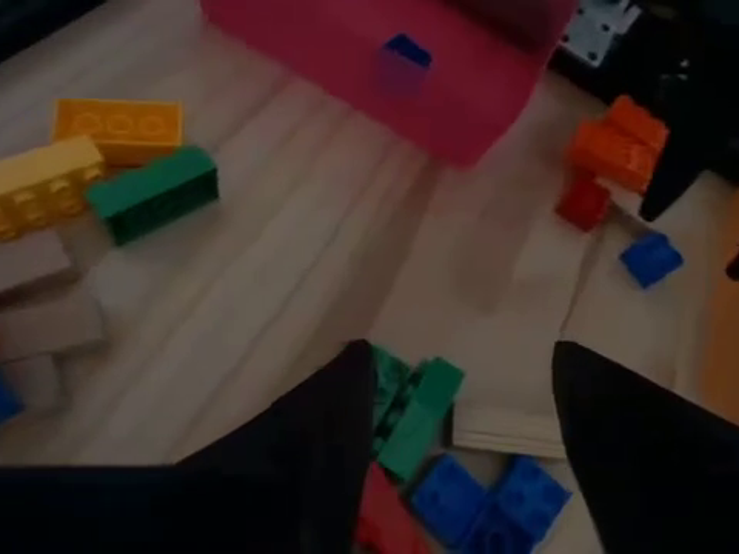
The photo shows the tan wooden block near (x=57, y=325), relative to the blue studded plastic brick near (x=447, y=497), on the left.
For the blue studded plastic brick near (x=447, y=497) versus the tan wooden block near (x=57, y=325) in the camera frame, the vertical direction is down.
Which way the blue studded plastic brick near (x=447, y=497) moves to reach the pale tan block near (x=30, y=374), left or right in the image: left.
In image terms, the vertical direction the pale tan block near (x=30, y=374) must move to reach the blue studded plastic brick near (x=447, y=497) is down.
